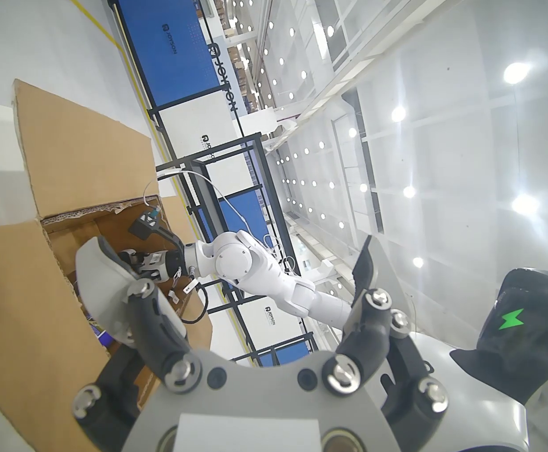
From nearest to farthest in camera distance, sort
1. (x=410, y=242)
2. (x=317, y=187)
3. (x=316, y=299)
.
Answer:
(x=316, y=299)
(x=410, y=242)
(x=317, y=187)

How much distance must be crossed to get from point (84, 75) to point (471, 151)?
530.8 cm

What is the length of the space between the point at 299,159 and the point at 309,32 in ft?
11.075

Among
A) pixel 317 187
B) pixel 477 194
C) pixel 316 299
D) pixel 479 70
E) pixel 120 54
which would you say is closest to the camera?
pixel 316 299

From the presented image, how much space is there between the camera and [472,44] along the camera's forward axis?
306.9cm

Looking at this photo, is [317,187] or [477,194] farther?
[317,187]

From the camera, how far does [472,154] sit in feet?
11.731

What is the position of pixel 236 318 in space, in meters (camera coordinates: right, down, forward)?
(-0.576, 1.437, 3.227)

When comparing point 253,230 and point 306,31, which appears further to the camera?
point 306,31

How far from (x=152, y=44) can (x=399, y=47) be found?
4.253 metres

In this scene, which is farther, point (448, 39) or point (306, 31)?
point (306, 31)

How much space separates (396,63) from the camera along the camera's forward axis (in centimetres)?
401.8

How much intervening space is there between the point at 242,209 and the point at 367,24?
4035 millimetres

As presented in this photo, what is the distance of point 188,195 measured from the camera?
3116mm

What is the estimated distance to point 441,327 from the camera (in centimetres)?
476.6

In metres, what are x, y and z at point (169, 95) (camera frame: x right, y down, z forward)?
(-1.382, -1.722, 2.684)

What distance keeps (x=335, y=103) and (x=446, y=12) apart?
259.3 centimetres

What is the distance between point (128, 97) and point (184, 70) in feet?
2.698

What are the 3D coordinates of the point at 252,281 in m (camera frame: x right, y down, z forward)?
(-0.045, 0.118, 0.446)

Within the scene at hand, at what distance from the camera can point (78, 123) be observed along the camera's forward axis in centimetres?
21.6

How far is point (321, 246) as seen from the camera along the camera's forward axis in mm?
7404

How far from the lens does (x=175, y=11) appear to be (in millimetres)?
2461

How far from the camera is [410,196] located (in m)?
4.614
